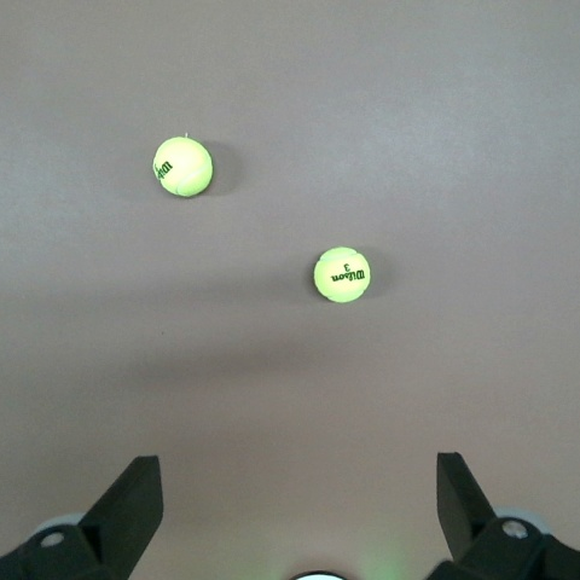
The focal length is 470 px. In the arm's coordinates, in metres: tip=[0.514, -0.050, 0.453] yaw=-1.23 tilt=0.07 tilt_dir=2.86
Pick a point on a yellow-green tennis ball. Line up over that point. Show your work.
Yellow-green tennis ball: at (342, 271)
Where the gripper would land: (332, 284)
Offset right in the picture ≈ 0.012 m
Offset up in the picture ≈ 0.016 m
Picture right, in the arm's axes = (cos(yaw), sin(yaw)) = (cos(-1.23), sin(-1.23)) = (0.334, -0.942)
Picture up, in the arm's axes = (-sin(yaw), cos(yaw)) = (0.942, 0.334)
Move = offset right · picture right + offset up · picture up = 0.012 · (0.334, -0.942) + 0.016 · (0.942, 0.334) = (0.019, -0.006) m
New position = tip + move = (0.514, -0.050) + (0.019, -0.006) = (0.533, -0.056) m
Distance to move = √(0.019² + (-0.006)²) = 0.01992 m
Lined up already (within 0.02 m)? 0.01992 < 0.02, so yes
